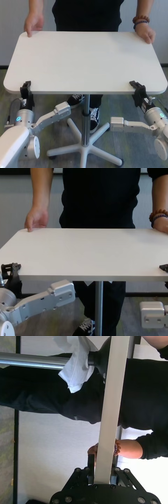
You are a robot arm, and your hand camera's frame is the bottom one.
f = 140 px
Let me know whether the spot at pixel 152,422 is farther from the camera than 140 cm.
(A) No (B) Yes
A

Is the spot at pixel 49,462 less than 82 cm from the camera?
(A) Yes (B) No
B

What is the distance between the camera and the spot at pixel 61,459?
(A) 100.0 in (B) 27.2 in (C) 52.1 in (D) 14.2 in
C

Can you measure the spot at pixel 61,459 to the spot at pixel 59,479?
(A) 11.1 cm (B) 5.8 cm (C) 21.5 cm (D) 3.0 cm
C

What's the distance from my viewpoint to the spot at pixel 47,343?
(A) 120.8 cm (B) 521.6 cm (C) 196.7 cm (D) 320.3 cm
A

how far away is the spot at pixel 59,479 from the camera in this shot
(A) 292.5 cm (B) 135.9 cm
B

